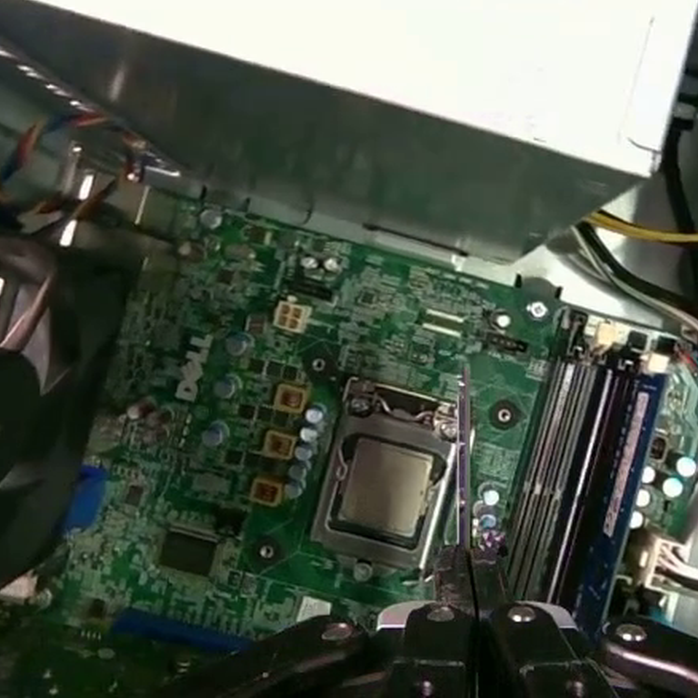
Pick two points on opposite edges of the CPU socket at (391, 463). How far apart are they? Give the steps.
Real size ≈ 6.6 cm
Edges: (368, 560), (409, 393)
Size in the image = √((409 − 368)² + (560 − 393)²) = 172 px
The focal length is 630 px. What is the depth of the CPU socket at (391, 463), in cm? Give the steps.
Distance = focal length × real size ÷ size in the image = 630 × 6.6 ÷ 172 = 24.2 cm
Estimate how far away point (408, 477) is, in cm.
24.1
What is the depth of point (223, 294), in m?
0.245
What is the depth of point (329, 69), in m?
0.106
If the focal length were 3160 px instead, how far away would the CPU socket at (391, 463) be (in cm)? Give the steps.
Distance = focal length × real size ÷ size in the image = 3160 × 6.6 ÷ 172 = 121.3 cm
